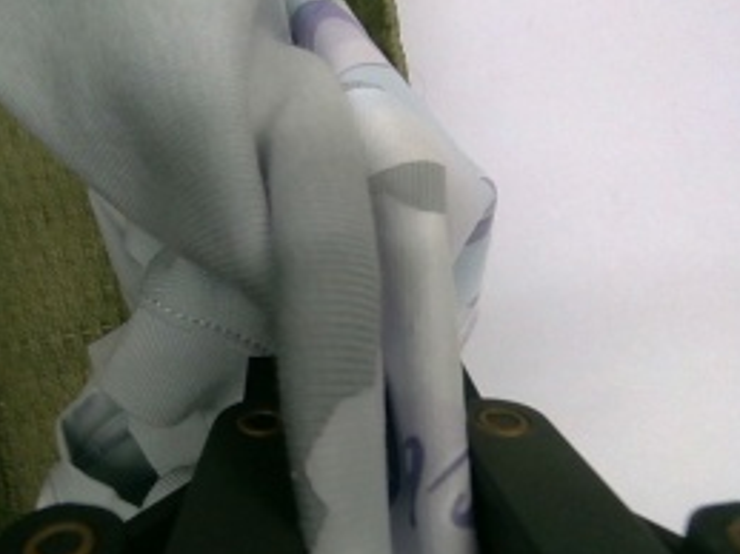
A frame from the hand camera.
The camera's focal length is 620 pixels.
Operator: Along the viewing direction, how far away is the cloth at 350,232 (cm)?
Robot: I'd say 7.0 cm.
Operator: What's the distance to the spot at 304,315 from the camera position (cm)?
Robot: Looks like 6.7 cm.
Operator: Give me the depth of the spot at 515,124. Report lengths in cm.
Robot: About 41.1 cm from the camera.
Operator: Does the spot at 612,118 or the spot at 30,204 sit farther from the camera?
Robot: Farther: the spot at 612,118
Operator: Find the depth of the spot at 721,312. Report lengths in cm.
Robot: Looks like 43.9 cm.
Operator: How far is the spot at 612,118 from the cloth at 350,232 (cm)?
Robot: About 39.7 cm apart.
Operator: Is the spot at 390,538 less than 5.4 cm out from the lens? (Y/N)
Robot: N.
